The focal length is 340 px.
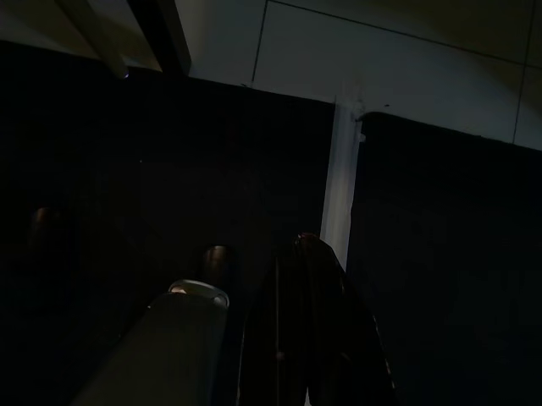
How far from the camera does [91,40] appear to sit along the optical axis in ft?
1.679

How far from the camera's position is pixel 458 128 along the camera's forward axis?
710mm

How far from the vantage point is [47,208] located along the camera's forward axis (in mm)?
590

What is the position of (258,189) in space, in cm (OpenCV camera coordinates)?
(-2.5, -1.4, 64.4)

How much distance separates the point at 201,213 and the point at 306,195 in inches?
7.80

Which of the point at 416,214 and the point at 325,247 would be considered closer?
the point at 325,247

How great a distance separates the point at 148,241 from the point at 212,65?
0.349 metres

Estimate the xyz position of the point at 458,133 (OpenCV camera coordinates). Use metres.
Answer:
(0.387, -0.131, 0.709)

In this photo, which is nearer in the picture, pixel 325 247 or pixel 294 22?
pixel 325 247

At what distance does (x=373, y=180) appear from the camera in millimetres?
672

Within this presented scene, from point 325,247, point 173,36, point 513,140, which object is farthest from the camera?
point 513,140

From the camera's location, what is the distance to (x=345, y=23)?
2.248 feet

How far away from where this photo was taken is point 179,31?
1.651 feet

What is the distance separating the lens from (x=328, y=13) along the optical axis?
68.3 centimetres

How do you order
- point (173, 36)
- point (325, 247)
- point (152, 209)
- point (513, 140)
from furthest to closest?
point (513, 140), point (152, 209), point (173, 36), point (325, 247)

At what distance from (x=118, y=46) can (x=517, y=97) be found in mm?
824

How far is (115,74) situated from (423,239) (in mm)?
662

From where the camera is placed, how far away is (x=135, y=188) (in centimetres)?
61.9

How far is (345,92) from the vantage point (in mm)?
673

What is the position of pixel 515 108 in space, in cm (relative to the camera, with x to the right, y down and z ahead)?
(52.9, -19.0, 74.3)

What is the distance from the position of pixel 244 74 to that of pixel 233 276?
383mm

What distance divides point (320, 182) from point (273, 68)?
0.239 m
